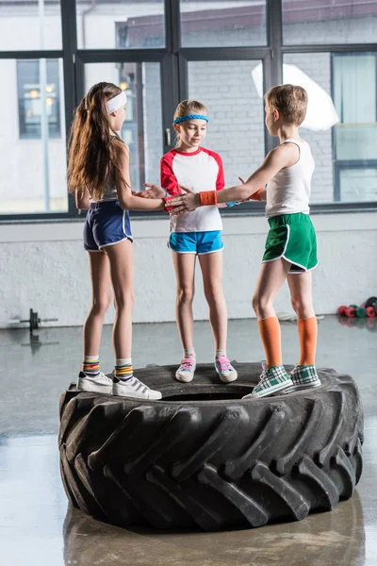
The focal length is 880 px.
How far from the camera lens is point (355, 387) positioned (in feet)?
9.81

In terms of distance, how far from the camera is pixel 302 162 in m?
3.11

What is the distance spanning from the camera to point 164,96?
7.64m

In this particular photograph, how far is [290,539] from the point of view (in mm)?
2588

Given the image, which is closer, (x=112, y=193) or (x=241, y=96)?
(x=112, y=193)

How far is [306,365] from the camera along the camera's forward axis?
124 inches

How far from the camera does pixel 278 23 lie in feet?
25.0

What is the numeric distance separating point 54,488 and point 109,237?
3.02 feet

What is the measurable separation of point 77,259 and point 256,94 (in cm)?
212

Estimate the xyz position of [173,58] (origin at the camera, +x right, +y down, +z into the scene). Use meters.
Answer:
(-0.13, -1.94, 7.61)

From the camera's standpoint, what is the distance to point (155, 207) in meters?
3.16

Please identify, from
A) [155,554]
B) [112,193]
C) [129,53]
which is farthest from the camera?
[129,53]

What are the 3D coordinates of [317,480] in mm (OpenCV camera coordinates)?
(399, 612, 2727)

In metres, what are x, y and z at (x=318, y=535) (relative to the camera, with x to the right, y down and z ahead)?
(0.38, 0.75, 2.61)

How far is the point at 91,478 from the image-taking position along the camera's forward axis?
272 cm

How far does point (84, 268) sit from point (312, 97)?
2.50 metres

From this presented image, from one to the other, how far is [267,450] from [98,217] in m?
1.07

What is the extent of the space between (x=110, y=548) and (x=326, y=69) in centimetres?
601

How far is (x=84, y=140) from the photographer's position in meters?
3.16

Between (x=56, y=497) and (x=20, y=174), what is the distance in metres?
5.00

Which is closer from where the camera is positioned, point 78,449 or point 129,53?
point 78,449

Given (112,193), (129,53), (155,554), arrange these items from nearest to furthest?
(155,554), (112,193), (129,53)
